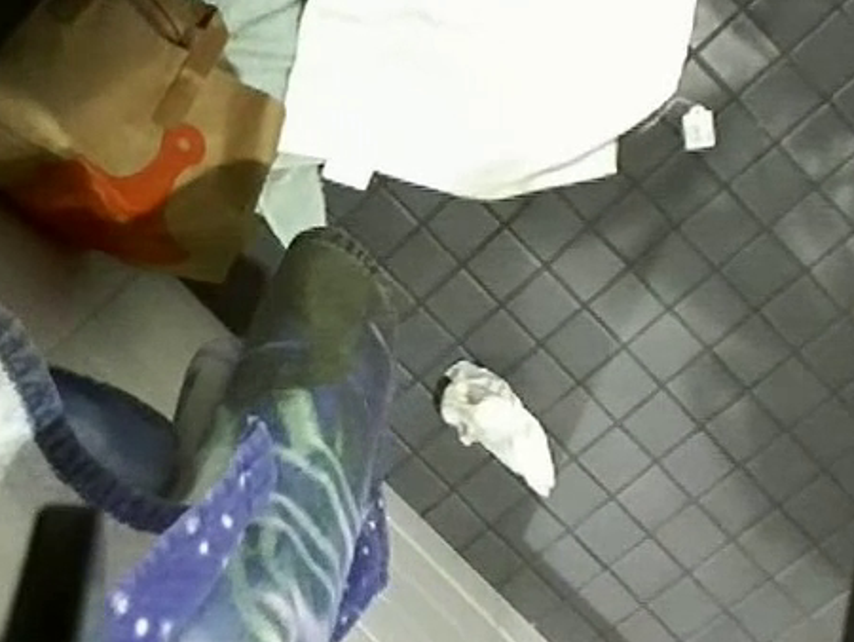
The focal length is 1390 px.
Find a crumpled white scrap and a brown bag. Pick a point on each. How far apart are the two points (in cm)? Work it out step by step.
Crumpled white scrap: pixel (498, 428), depth ≈ 130.7 cm
Brown bag: pixel (124, 97), depth ≈ 100.5 cm
Gap across the image ≈ 40.8 cm
Depth gap = 130.7 - 100.5 = 30.2 cm
Total distance = √(gap across the image² + depth gap²) = √(40.8² + 30.2²) = 50.8 cm
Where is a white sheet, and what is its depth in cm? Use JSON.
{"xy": [501, 19], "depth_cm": 116.0}
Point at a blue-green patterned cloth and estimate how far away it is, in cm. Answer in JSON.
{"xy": [310, 496], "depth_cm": 57.1}
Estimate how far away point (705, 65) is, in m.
1.187
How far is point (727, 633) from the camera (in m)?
1.368
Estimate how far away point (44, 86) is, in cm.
97.6
